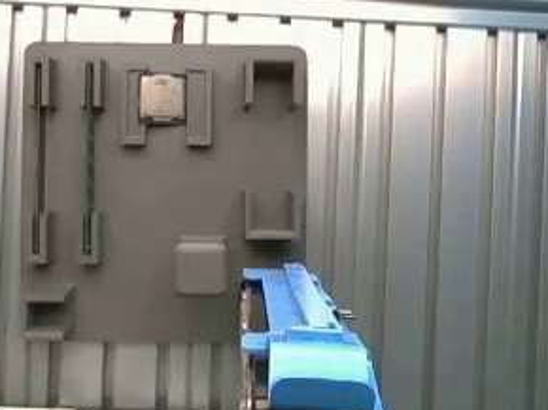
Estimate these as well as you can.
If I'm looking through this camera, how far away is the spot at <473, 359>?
22.6 inches

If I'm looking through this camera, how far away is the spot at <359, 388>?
4.9 inches

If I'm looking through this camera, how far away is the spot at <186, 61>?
21.3 inches

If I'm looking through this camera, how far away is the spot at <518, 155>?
22.5 inches

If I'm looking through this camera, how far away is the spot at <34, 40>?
21.4 inches

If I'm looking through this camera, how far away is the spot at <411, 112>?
22.3 inches

